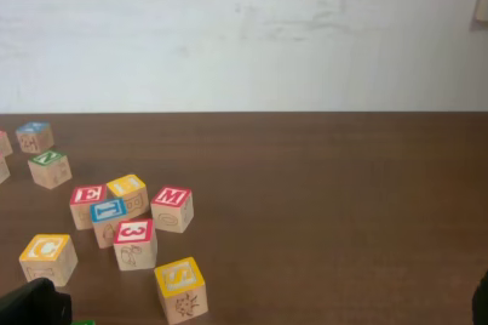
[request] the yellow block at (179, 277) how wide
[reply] 1.2 in.
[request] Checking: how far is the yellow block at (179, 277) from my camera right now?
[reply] 11.3 in.
